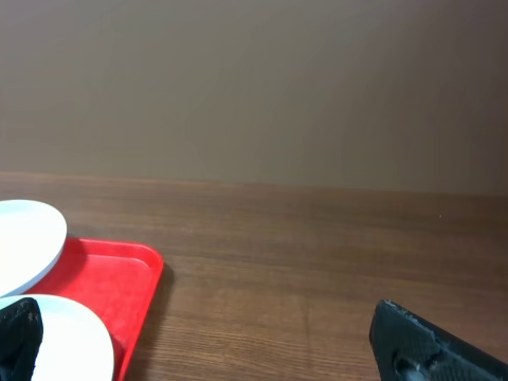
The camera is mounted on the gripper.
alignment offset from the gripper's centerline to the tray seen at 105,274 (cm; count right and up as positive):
[-11.4, -17.4]
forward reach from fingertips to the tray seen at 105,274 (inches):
9.3
